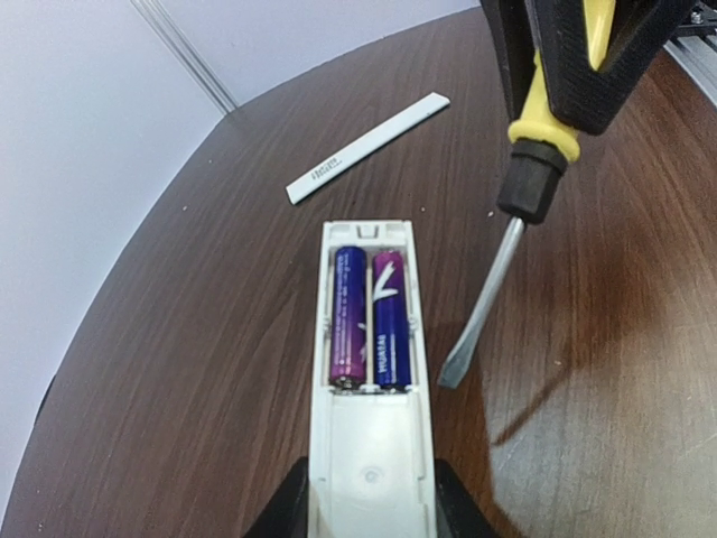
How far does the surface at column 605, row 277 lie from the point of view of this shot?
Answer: Its depth is about 13.6 centimetres.
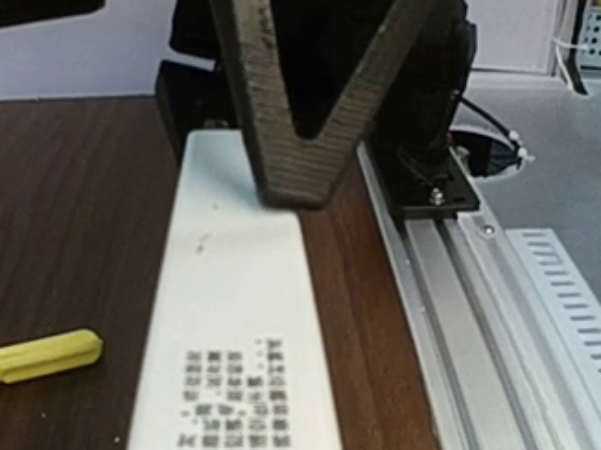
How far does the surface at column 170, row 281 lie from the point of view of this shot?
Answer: Its depth is about 11.0 centimetres.
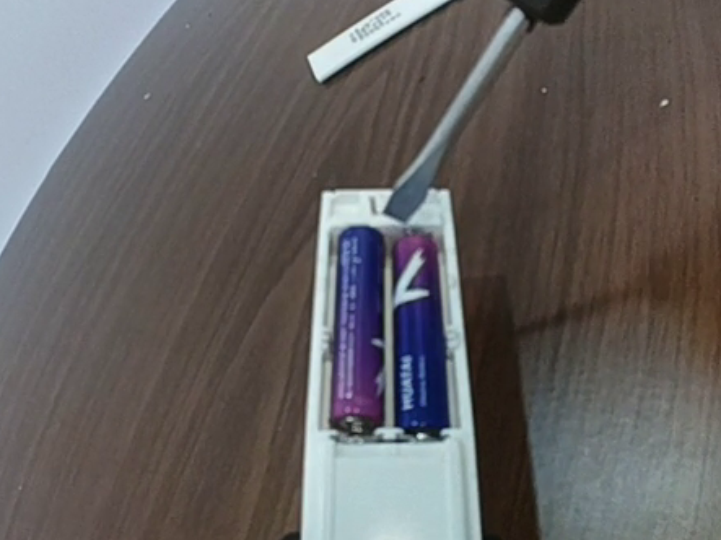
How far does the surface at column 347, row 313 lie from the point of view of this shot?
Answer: Its depth is about 10.4 centimetres.
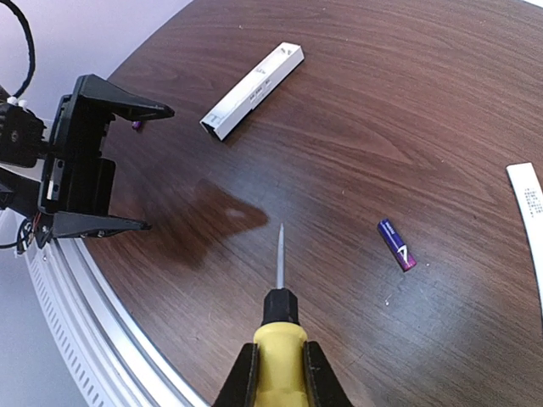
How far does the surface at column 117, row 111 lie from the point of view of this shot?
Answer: Its depth is about 21.0 centimetres.
